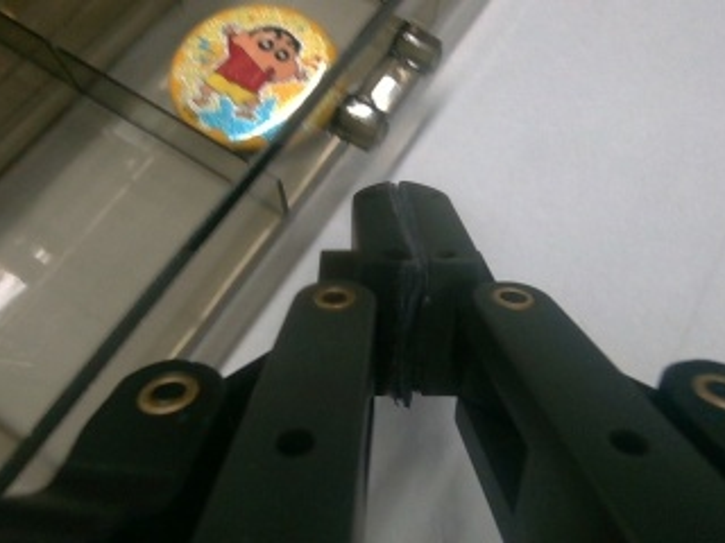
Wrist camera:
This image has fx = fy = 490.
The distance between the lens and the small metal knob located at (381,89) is 11.5 cm.
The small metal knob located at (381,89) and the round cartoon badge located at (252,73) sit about 3.5 cm from each other.
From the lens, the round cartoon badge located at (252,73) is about 12.4 cm away.
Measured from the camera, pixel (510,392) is 6.5 cm away.
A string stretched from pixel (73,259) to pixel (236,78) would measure 6.0 cm.
